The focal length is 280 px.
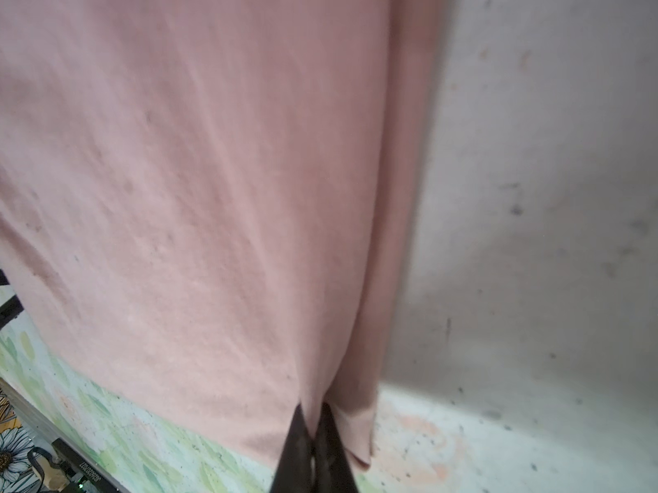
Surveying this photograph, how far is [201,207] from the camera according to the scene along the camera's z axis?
76 millimetres

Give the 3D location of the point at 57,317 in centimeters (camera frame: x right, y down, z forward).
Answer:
(-15.4, 3.8, 14.6)

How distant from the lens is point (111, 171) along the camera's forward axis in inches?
3.30

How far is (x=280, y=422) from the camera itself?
115mm

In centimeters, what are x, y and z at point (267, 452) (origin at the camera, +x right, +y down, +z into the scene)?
(-3.0, 9.4, 12.8)

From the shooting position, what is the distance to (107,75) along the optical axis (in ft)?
0.236

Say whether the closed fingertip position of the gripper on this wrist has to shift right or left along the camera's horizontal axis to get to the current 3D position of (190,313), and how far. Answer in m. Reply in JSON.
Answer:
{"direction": "left", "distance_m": 0.044}

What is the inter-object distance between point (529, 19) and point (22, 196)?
0.578 feet

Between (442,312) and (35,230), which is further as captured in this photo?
(35,230)

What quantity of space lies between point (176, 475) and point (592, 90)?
0.318 m

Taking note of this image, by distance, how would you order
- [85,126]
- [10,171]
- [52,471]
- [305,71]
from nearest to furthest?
[305,71]
[85,126]
[10,171]
[52,471]

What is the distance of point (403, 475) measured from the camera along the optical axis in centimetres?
10.6

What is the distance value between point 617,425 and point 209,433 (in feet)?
0.544

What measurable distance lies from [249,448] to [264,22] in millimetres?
157

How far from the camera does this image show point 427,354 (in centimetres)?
8.5

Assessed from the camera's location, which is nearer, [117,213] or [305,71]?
[305,71]

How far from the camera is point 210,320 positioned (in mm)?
95

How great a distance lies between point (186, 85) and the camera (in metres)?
0.065

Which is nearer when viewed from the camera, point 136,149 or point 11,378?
point 136,149

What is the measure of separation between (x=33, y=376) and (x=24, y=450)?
16.24 inches

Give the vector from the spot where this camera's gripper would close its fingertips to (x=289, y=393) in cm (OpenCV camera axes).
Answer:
(-0.9, -0.1, 1.4)

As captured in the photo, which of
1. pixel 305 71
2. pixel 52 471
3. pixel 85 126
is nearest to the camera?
pixel 305 71

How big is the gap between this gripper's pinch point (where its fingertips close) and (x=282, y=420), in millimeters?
30

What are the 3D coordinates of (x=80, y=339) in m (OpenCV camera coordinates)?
(-0.144, 0.051, 0.149)

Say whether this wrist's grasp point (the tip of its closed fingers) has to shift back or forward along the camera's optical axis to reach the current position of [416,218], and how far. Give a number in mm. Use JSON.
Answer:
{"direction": "back", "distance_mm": 19}

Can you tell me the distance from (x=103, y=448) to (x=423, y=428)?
39.1 centimetres

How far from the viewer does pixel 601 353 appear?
67 mm
